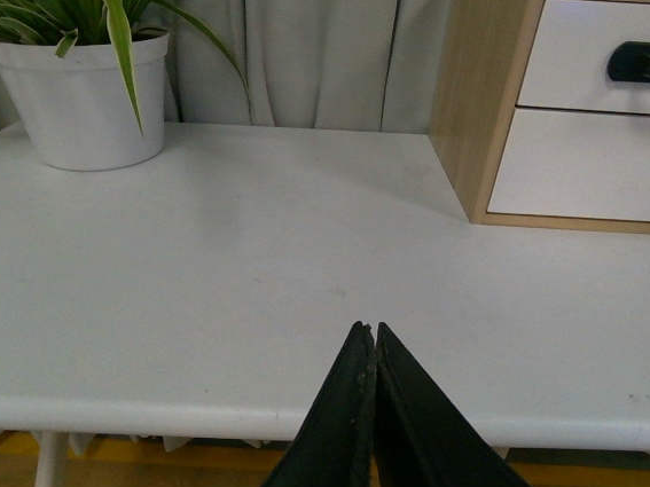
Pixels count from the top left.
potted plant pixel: <81, 92>
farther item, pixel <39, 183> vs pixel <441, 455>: Pixel <39, 183>.
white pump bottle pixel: Not in view.
